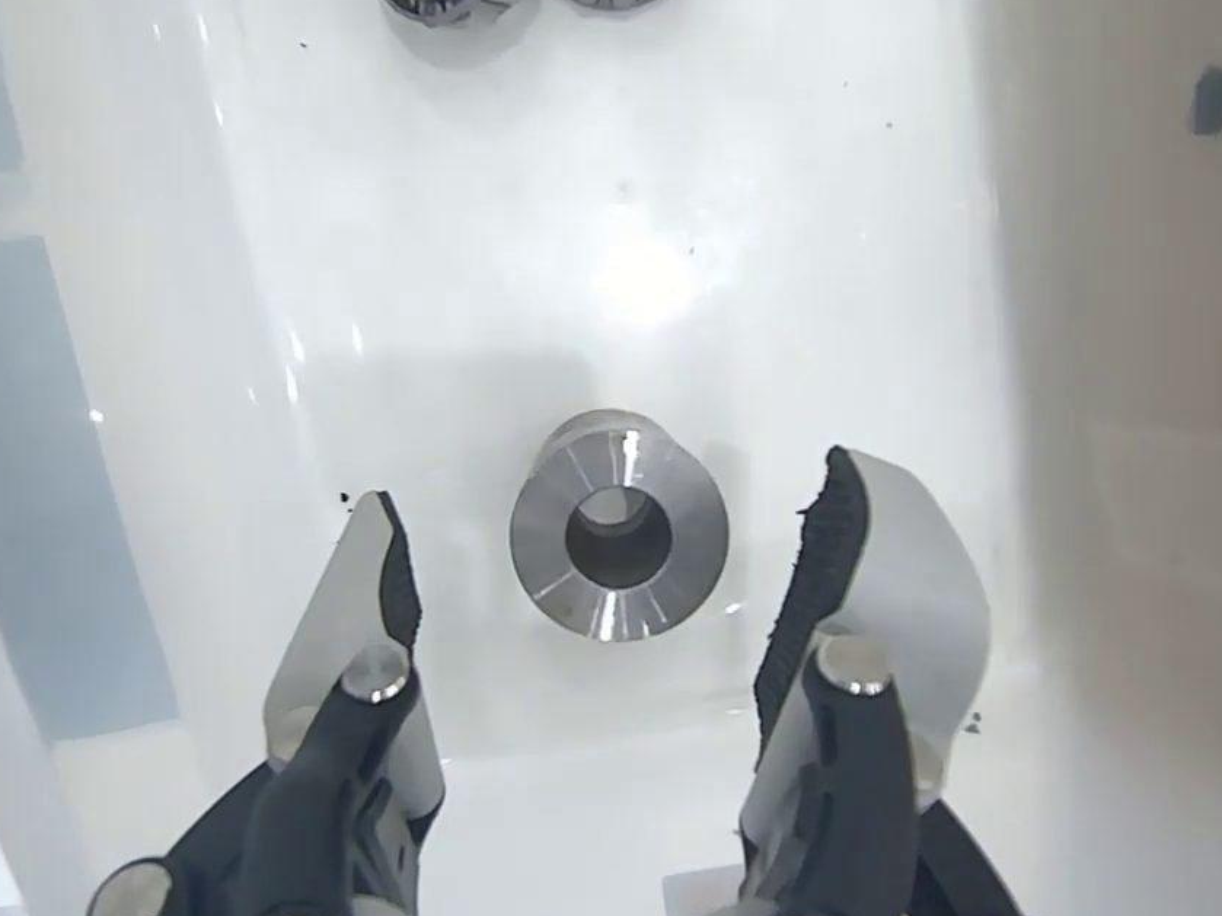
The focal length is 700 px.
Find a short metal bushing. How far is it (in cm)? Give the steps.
Pixel: (618, 545)
Edge pixels: (533, 460), (700, 605)
Size in the image = √((700 - 533)² + (605 - 460)²) = 221 px
Physical size ≈ 3.8 cm
Depth = focal length × physical size / size in the image = 700 × 3.8 / 221 = 12.0 cm
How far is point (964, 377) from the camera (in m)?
0.159
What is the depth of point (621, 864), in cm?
18.8
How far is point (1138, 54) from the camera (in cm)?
11.0
